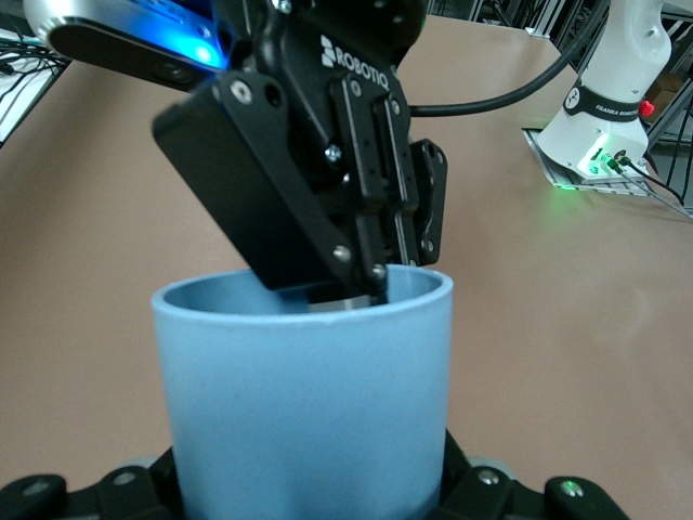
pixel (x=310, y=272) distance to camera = 11.5 centimeters
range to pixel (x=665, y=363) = 55.2 centimeters
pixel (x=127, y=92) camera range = 77.4 centimeters
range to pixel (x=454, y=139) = 83.3 centimeters
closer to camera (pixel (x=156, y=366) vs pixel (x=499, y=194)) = pixel (x=156, y=366)
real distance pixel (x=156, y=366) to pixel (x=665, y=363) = 63.6 centimeters
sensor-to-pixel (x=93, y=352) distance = 45.1 centimeters
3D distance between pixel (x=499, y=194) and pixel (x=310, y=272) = 69.2 centimeters
